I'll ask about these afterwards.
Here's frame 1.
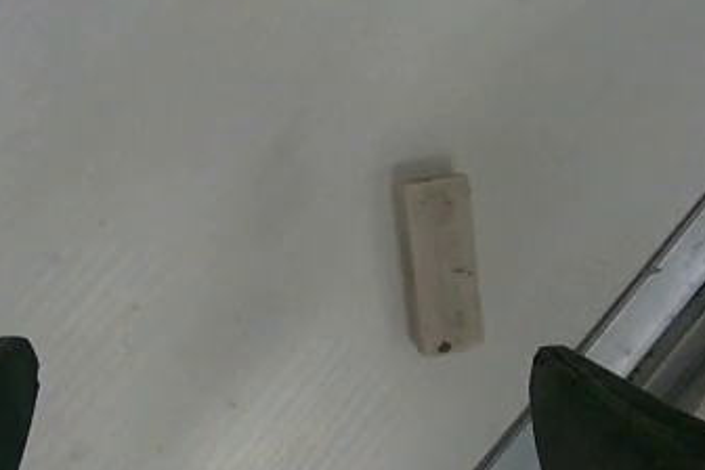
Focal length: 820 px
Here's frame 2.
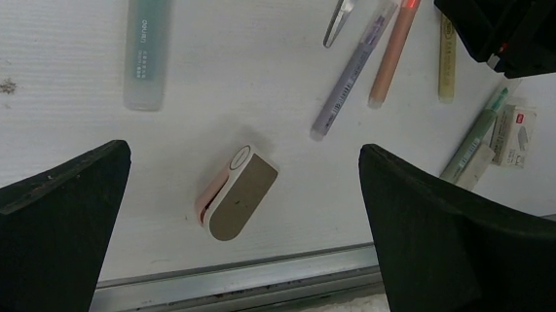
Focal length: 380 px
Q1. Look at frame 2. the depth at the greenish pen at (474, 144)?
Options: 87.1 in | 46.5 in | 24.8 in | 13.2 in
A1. 13.2 in

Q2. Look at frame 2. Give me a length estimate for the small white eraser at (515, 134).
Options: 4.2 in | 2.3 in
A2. 2.3 in

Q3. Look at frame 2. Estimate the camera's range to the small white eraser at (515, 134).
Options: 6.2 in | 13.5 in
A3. 13.5 in

